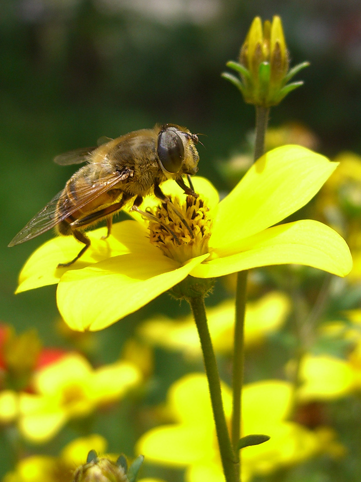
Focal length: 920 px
[request] Depth reading at the yellow petal at (283,250)? Answer in centimetres.
[reply] Roughly 6.8 centimeters from the viewpoint.
[request] distance camera the insect on flower at (116,181)
Answer in centimetres.
[reply] Roughly 8.0 centimeters.
[request] How far is the spot at pixel (267,232) from where the picture was taken? Answer in centimetres.
[reply] The camera is 7.4 centimeters from the spot at pixel (267,232).
[request] Is the gap between the camera and the spot at pixel (117,197) smaller than 3 centimeters? Write 1 for yes and 0 for no.
[reply] 0
[request] Work out how far the yellow petal at (283,250) is from the insect on flower at (116,181). Answer in centimetres.
[reply] Roughly 1.9 centimeters.
[request] Is the spot at pixel (325,347) out past 5 centimeters from the camera? Write 1 for yes and 0 for no.
[reply] 1
[request] How far into the scene is the spot at pixel (163,256), counting from the camera? Answer in centimetres.
[reply] 8.0 centimeters or so.
